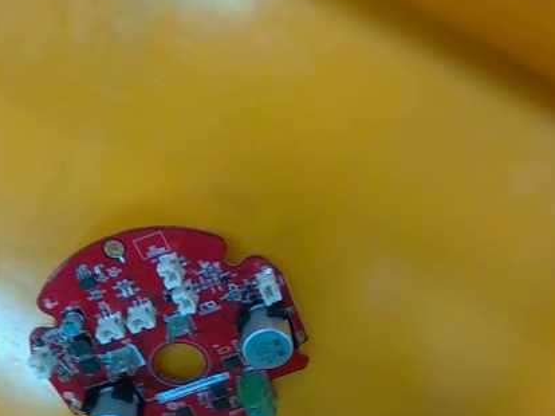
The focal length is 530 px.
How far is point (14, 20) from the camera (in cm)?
15.7
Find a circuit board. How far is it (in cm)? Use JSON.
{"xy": [107, 312], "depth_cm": 17.6}
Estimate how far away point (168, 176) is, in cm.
17.3
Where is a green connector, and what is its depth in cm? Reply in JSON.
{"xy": [258, 395], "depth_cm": 18.3}
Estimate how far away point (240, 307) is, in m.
0.178
